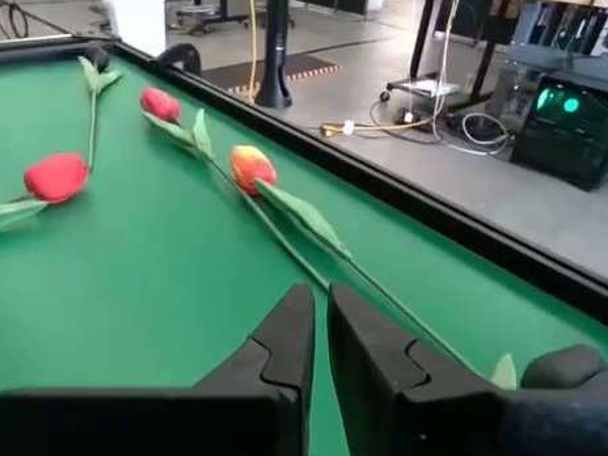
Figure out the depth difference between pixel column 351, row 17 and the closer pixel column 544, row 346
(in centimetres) 548.1 centimetres
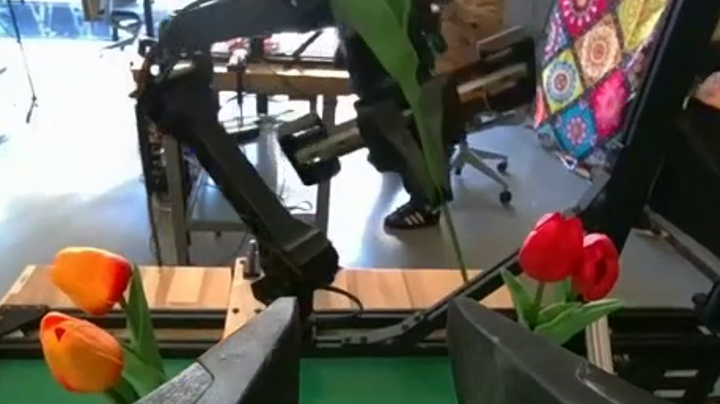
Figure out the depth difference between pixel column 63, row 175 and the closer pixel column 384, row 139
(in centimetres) 237.6 centimetres
